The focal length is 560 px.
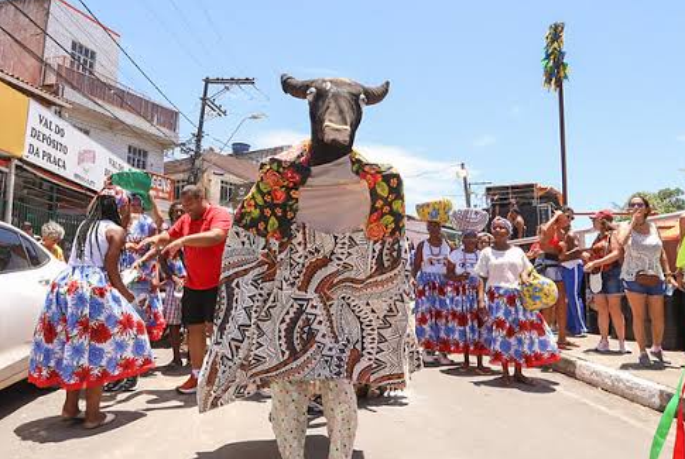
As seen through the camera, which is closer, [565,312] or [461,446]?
[461,446]

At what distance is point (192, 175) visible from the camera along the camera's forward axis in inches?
901

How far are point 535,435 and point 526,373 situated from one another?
2.75m

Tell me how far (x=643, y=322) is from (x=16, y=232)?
6.54 meters

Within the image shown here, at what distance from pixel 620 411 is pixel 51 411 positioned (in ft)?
15.8

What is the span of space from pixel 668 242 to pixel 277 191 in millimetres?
6797

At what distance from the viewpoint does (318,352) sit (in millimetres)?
2682

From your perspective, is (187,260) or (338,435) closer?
(338,435)

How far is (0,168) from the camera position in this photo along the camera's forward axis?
11.4m

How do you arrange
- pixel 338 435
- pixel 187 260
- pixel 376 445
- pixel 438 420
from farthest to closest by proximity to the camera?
pixel 187 260, pixel 438 420, pixel 376 445, pixel 338 435

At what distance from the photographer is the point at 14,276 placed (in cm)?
439

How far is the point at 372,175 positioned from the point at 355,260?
1.42 ft

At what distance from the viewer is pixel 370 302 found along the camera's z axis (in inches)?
112

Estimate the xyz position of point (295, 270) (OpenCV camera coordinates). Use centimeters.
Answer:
(-24, 21, 279)

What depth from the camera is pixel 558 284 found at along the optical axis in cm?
810

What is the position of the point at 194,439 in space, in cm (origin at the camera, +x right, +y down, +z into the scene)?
(-98, 139, 362)

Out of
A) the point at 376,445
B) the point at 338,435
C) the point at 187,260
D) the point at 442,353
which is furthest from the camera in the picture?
the point at 442,353

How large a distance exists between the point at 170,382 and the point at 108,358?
1.77 meters

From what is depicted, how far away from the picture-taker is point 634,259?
6507 millimetres

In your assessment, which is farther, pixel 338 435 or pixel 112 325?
pixel 112 325

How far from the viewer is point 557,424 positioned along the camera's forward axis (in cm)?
436

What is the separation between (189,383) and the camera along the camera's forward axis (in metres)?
4.95

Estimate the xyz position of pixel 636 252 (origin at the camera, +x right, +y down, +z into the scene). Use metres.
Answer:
(3.33, 0.26, 6.50)
